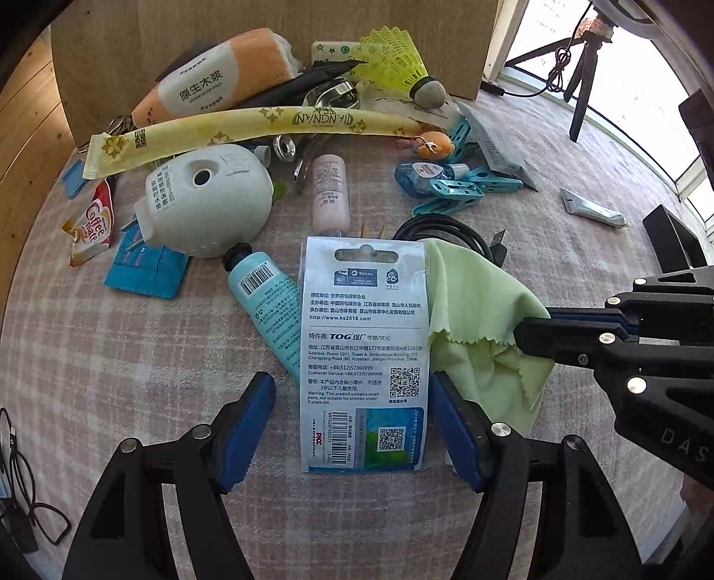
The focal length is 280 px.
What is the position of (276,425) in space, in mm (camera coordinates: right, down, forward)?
(-35, 56, 113)

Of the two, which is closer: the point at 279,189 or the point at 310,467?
the point at 310,467

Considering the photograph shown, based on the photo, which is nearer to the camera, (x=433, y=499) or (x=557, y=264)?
(x=433, y=499)

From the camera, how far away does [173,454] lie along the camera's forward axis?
0.062 meters

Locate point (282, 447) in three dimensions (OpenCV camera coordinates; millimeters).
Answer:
(-32, 66, 109)

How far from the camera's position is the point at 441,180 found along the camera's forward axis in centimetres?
13.8

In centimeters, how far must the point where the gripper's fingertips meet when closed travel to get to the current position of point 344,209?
8.3

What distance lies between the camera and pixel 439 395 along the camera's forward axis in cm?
10.2

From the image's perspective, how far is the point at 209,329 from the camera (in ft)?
0.413

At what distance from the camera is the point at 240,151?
0.357 feet

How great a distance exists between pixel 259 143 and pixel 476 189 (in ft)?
0.448

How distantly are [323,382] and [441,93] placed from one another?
0.206m

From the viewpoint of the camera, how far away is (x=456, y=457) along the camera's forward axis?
0.078 metres

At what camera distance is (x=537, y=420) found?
11.8cm

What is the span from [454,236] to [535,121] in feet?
0.905

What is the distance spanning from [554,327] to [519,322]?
18mm

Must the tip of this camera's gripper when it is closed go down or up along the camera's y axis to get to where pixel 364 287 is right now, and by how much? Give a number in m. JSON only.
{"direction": "up", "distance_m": 0.041}

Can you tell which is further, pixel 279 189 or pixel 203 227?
pixel 279 189

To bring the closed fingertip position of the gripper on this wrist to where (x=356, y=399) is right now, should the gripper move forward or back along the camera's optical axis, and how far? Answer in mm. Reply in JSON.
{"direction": "back", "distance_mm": 22}

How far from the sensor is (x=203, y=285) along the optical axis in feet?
0.439

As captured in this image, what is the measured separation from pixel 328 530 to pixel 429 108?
27.2 cm

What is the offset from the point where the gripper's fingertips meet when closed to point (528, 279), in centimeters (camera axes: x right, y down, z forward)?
(11.2, -4.9, 1.7)

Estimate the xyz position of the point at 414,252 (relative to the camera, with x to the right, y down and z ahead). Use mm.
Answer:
(28, -23, 123)

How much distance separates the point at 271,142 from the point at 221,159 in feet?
0.115

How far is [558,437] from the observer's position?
11.4cm
